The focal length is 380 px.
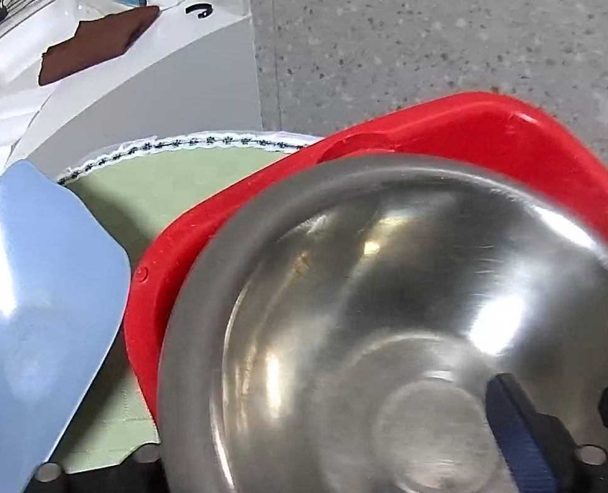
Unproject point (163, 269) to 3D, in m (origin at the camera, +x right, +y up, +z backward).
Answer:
(-0.042, -0.006, -0.109)

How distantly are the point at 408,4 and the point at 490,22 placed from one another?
0.073m

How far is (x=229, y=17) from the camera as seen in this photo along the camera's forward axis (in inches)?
17.53

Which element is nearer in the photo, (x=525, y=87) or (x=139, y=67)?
(x=525, y=87)

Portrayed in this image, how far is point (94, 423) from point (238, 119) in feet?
1.687

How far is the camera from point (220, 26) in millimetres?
440

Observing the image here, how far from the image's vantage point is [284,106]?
0.515 m

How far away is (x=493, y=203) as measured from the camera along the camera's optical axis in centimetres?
11.2

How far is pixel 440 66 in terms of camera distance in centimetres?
28.7

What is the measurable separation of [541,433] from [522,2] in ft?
0.869

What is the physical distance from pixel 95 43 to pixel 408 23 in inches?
17.48

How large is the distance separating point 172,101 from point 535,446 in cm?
54.5

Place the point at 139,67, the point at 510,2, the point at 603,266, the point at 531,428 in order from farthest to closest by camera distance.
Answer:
the point at 139,67 > the point at 510,2 > the point at 603,266 > the point at 531,428

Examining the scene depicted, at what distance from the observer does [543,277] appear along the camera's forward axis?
0.375ft

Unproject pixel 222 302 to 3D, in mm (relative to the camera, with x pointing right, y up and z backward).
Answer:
(-19, -13, -87)

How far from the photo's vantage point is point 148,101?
462 mm

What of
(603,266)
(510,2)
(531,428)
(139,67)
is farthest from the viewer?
(139,67)

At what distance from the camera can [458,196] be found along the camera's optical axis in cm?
11.1

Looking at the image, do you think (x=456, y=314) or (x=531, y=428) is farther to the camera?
(x=456, y=314)

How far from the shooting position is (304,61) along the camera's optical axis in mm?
413

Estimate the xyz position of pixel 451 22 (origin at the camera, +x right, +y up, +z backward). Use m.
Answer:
(0.107, 0.180, -0.248)

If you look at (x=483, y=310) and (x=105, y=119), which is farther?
(x=105, y=119)

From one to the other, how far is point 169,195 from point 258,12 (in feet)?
1.081
